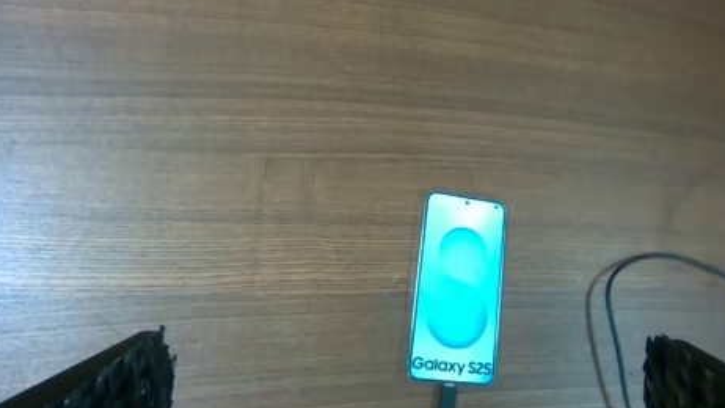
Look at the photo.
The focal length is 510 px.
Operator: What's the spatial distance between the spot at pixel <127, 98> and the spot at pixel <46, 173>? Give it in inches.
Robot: approximately 2.9 inches
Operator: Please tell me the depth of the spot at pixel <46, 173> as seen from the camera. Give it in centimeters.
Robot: approximately 37.0 centimeters
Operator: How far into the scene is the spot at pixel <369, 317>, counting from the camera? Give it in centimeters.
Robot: approximately 39.2 centimeters
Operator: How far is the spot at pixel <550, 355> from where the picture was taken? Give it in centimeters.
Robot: approximately 41.3 centimeters
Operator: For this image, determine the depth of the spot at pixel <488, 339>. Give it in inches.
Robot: approximately 15.7 inches
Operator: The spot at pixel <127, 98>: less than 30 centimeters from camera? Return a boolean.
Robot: false
